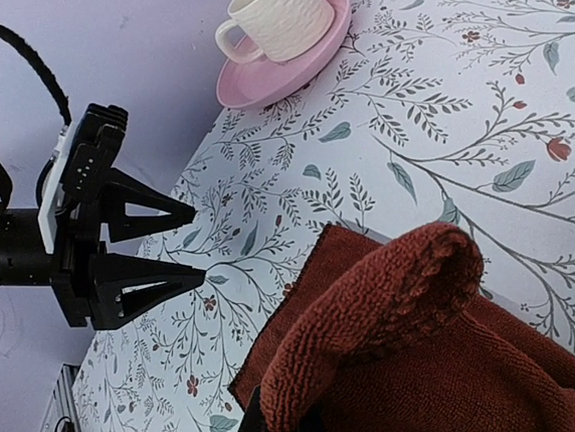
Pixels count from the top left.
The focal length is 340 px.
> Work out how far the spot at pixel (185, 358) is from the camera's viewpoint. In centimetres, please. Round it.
approximately 28 centimetres
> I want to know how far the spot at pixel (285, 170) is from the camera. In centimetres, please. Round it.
approximately 30 centimetres
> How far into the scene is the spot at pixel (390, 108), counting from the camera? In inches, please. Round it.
approximately 10 inches
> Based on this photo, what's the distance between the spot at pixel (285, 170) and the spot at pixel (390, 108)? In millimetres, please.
approximately 105 millimetres
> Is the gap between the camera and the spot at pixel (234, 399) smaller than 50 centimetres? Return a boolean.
true
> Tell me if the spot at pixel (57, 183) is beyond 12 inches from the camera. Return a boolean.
false
